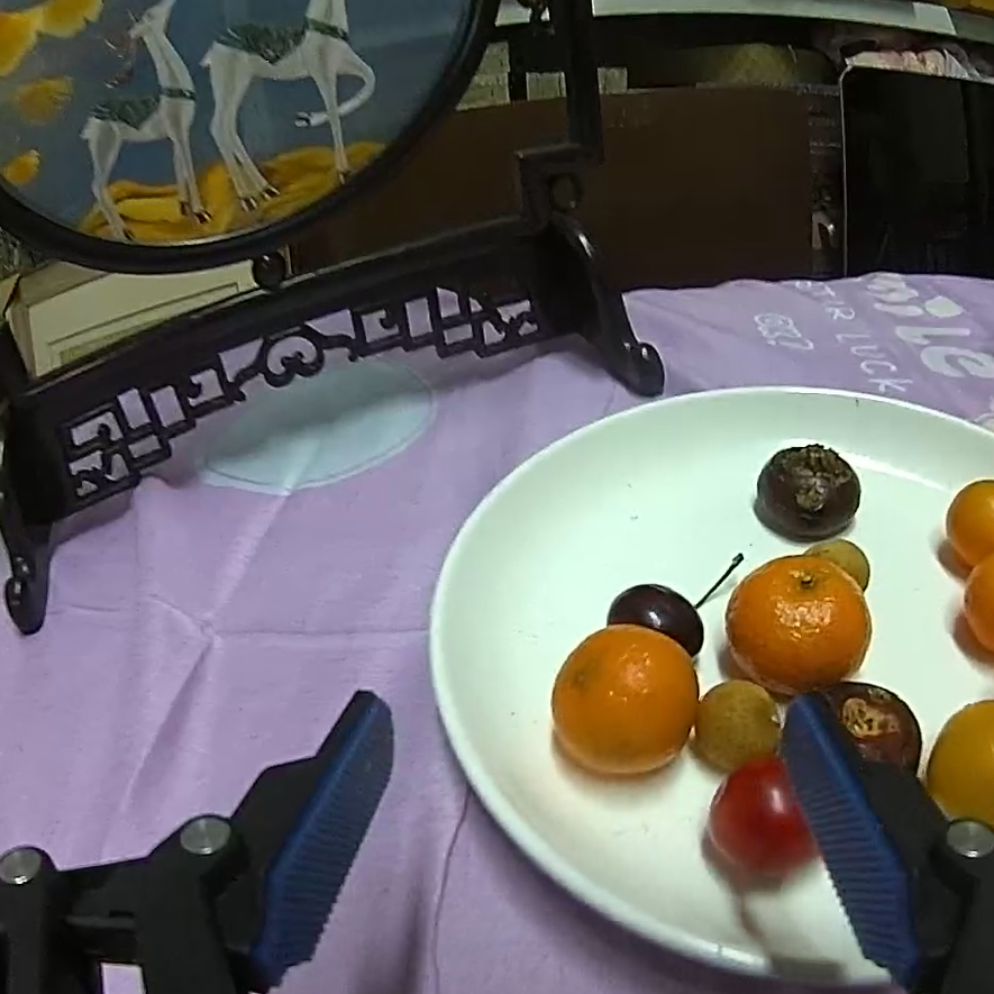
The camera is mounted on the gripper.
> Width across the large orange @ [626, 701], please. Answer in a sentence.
The large orange @ [626, 701] is roughly 3.9 centimeters across.
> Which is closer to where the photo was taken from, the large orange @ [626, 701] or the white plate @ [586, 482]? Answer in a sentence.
In the depth comparison of the large orange @ [626, 701] and the white plate @ [586, 482], the closer one is the large orange.
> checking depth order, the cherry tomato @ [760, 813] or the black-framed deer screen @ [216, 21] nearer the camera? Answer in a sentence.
Of the cherry tomato @ [760, 813] and the black-framed deer screen @ [216, 21], the camera is closer to the cherry tomato.
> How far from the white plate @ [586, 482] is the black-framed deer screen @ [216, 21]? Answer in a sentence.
The actual distance between the black-framed deer screen @ [216, 21] and the white plate @ [586, 482] is close to 29.1 centimeters.
